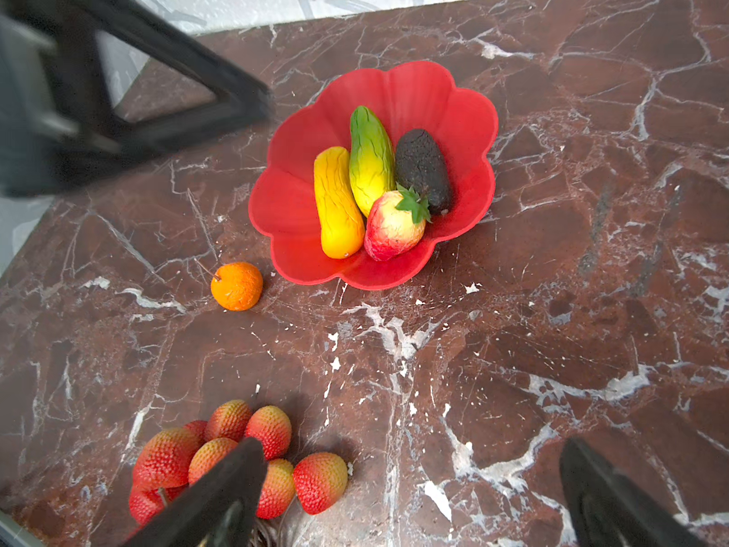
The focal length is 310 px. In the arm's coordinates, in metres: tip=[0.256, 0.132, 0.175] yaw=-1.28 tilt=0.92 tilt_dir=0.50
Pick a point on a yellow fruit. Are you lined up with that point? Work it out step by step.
Yellow fruit: at (342, 224)
Where the gripper would land if lowered straight down: (463, 432)
Offset right in the image ≈ -0.095 m
Offset up in the image ≈ 0.167 m
Image right, in the arm's axes = (cos(yaw), sin(yaw)) = (cos(-1.28), sin(-1.28)) = (0.287, -0.958)
Image up, in the arm's axes = (-sin(yaw), cos(yaw)) = (0.958, 0.287)
Move = offset right * image right + offset up * image up = -0.095 * (0.287, -0.958) + 0.167 * (0.958, 0.287) = (0.133, 0.139) m
Goal = tip + move = (0.256, 0.132) + (0.133, 0.139) = (0.389, 0.271) m
Distance to move = sqrt(0.133^2 + 0.139^2) = 0.192 m
Lined up (within 0.02 m)? 0.192 >= 0.02, so no
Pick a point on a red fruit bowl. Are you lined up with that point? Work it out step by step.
Red fruit bowl: at (415, 97)
Where the gripper would land if lowered straight down: (463, 432)
Offset right in the image ≈ -0.023 m
Offset up in the image ≈ 0.315 m
Image right, in the arm's axes = (cos(yaw), sin(yaw)) = (cos(-1.28), sin(-1.28)) = (0.287, -0.958)
Image up, in the arm's axes = (-sin(yaw), cos(yaw)) = (0.958, 0.287)
Move = offset right * image right + offset up * image up = -0.023 * (0.287, -0.958) + 0.315 * (0.958, 0.287) = (0.295, 0.112) m
Goal = tip + move = (0.256, 0.132) + (0.295, 0.112) = (0.551, 0.244) m
Distance to move = sqrt(0.295^2 + 0.112^2) = 0.316 m
Lined up (within 0.02 m)? 0.316 >= 0.02, so no
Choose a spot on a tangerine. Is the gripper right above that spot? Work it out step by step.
Tangerine: at (236, 289)
Where the gripper would land if lowered straight down: (463, 432)
Offset right in the image ≈ -0.210 m
Offset up in the image ≈ 0.121 m
Image right, in the arm's axes = (cos(yaw), sin(yaw)) = (cos(-1.28), sin(-1.28)) = (0.287, -0.958)
Image up, in the arm's axes = (-sin(yaw), cos(yaw)) = (0.958, 0.287)
Move = offset right * image right + offset up * image up = -0.210 * (0.287, -0.958) + 0.121 * (0.958, 0.287) = (0.056, 0.236) m
Goal = tip + move = (0.256, 0.132) + (0.056, 0.236) = (0.312, 0.368) m
Distance to move = sqrt(0.056^2 + 0.236^2) = 0.243 m
Lined up (within 0.02 m)? 0.243 >= 0.02, so no
